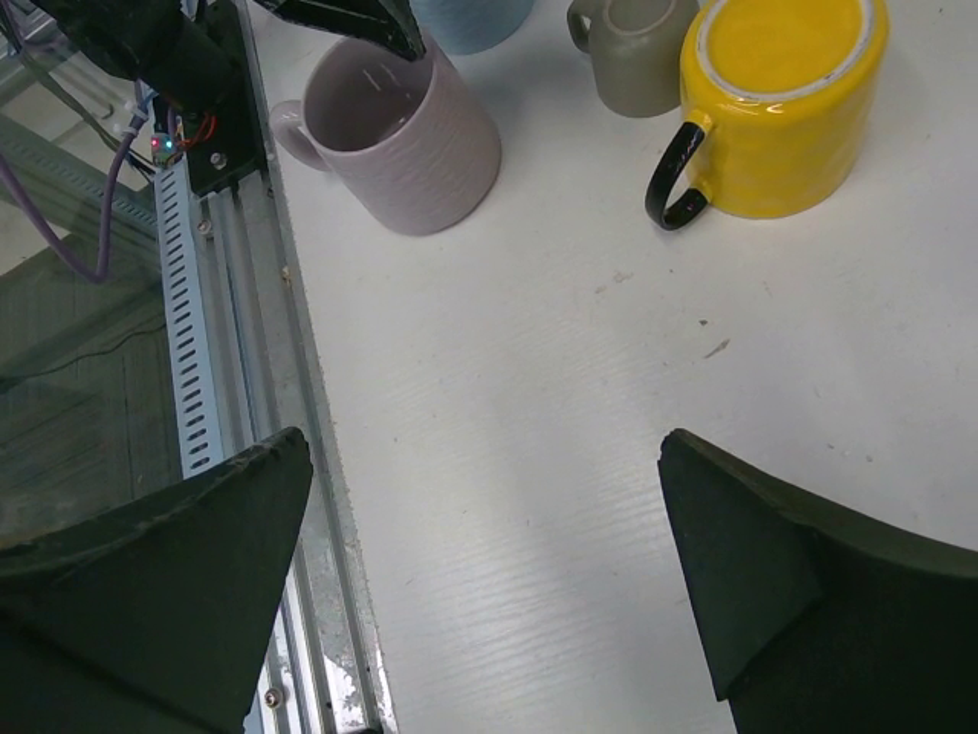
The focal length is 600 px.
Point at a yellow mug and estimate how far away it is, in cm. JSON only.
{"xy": [780, 75], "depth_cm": 25.1}
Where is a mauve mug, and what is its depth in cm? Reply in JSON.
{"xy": [352, 133], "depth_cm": 37.4}
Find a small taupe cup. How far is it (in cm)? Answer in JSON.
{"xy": [630, 37], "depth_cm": 31.9}
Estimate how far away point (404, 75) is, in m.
0.38
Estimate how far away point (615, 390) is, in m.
0.33
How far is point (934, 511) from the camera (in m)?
0.26
